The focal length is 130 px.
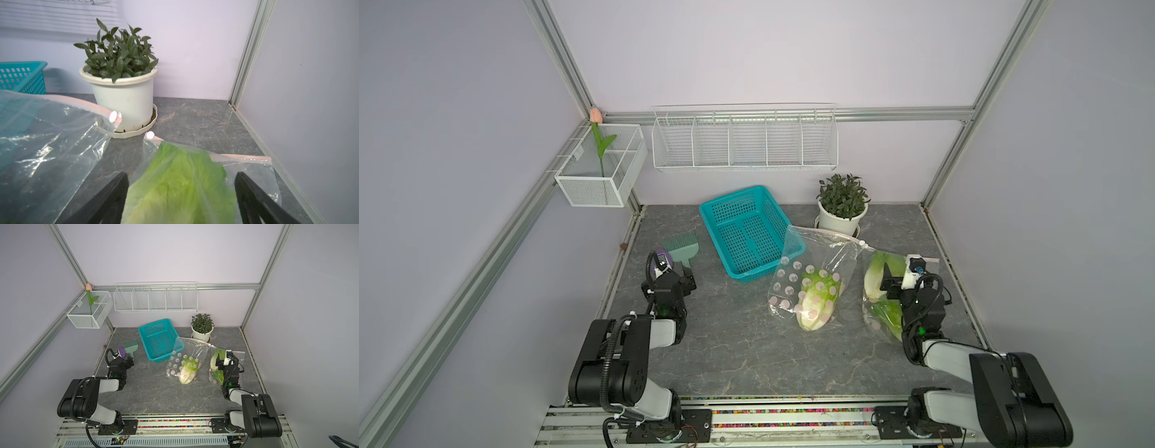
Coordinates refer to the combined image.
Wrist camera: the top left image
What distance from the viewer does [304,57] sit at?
0.300 metres

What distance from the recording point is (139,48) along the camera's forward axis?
10.68 inches

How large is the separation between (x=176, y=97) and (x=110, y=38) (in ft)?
1.000

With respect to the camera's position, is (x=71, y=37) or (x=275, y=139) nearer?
(x=275, y=139)

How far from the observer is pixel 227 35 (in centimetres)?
42.5

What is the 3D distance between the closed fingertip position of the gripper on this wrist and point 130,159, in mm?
208

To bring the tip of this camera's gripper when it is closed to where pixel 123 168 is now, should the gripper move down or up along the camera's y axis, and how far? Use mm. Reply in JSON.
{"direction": "down", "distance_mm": 60}

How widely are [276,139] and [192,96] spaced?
12.22 inches

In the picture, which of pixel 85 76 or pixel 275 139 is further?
pixel 275 139

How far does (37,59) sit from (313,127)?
2.664 ft

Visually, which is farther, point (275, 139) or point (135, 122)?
point (275, 139)

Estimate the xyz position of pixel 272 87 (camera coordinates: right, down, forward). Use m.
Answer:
(0.280, -0.061, 0.384)

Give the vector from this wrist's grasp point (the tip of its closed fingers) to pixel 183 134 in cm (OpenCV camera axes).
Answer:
(0.9, 1.5, 24.8)

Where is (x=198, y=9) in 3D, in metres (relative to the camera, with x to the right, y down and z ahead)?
(0.055, -0.286, 0.387)

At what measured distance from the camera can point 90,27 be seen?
39.6 centimetres

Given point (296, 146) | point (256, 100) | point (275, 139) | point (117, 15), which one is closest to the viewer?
point (296, 146)

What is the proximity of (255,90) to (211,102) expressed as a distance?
6.17 inches

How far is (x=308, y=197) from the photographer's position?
253mm

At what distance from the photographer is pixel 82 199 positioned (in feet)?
0.662

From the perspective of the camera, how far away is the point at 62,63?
43.9cm

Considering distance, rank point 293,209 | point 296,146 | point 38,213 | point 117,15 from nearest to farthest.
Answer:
point 38,213 → point 293,209 → point 296,146 → point 117,15

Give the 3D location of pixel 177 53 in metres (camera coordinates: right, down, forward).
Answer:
(-0.010, -0.184, 0.446)

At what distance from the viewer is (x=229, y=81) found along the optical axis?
509 mm

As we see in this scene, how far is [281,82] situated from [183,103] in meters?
0.304

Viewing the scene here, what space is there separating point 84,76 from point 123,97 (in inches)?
2.98

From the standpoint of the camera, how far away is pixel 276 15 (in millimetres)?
370

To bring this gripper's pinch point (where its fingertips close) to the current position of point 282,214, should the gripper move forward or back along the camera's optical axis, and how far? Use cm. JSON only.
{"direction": "back", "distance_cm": 3.6}
